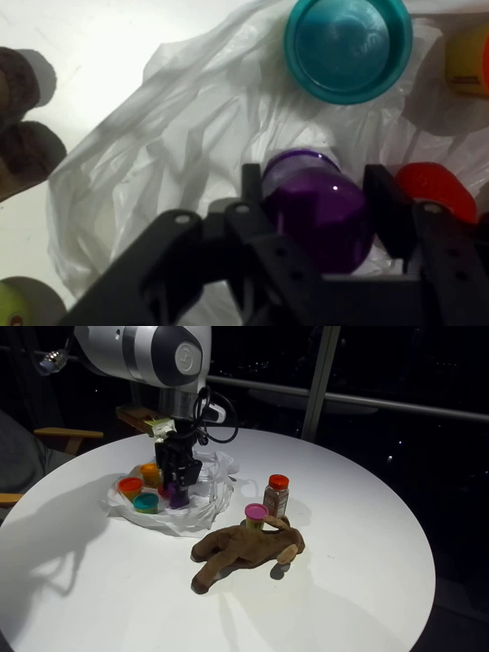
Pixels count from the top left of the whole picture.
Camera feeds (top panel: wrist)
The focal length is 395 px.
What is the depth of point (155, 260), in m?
0.099
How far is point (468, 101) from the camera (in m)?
0.208
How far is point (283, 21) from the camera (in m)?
0.175
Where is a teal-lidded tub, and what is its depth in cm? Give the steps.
Position in the image: (348, 38)
Edges: (283, 39), (412, 39)
Size in the image = 412 - 283 = 129 px
Real size: about 5.1 cm
Depth = focal length * real size / size in the image = 395 * 5.1 / 129 = 15.6 cm
